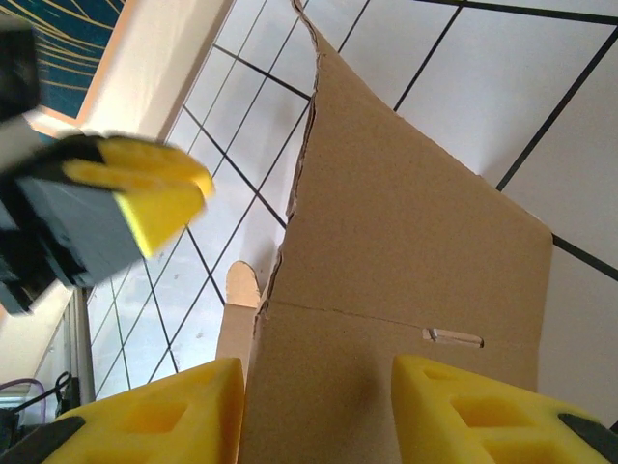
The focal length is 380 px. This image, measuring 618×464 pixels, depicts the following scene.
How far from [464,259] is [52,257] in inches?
7.50

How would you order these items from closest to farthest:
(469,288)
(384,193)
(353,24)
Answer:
(384,193), (469,288), (353,24)

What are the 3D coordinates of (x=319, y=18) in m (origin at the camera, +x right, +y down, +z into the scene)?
(0.010, -0.211, 0.368)

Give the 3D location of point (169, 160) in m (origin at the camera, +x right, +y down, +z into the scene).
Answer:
(-0.076, -0.041, 0.209)

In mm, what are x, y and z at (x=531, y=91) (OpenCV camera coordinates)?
(118, -77, 201)

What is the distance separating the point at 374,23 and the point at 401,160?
0.261 metres

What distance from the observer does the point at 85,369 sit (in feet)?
1.991

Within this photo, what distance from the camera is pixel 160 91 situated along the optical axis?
65.5 cm

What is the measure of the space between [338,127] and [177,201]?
0.400 ft

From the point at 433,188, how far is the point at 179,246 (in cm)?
41.2

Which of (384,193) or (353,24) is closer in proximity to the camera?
(384,193)

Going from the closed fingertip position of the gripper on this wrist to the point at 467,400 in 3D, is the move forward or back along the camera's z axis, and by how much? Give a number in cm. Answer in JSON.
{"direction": "back", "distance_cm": 2.4}

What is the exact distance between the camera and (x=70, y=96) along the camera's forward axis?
0.597m

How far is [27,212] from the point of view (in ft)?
0.578

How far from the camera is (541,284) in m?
0.165

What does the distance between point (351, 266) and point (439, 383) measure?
30mm

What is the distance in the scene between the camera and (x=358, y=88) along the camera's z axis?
0.089m

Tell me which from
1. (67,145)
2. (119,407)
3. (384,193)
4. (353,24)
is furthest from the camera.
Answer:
(353,24)

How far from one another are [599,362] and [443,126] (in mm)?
149

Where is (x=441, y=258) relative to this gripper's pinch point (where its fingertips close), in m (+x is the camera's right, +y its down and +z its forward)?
(0.036, -0.028, 0.016)

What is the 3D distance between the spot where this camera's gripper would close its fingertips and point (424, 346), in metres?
0.032

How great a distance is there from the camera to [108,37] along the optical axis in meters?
0.580

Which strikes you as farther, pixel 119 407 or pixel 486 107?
pixel 486 107

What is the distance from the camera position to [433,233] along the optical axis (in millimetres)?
106

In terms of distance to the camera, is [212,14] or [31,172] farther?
[212,14]

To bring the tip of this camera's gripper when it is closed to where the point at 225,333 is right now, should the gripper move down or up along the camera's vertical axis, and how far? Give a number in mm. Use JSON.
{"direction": "down", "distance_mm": 50}

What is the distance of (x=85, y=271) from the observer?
0.196 meters
